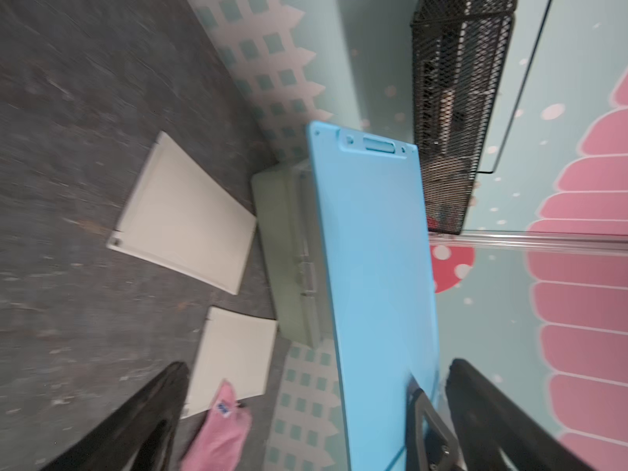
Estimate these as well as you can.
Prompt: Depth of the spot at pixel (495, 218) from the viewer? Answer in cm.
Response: 72.1

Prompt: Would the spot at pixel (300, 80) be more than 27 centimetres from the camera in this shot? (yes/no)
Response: yes

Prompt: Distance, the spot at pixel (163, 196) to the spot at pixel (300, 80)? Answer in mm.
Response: 327

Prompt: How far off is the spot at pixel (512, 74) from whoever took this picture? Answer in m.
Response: 0.418

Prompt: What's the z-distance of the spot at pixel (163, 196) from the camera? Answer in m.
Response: 0.363

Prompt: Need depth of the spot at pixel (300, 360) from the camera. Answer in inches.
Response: 30.8

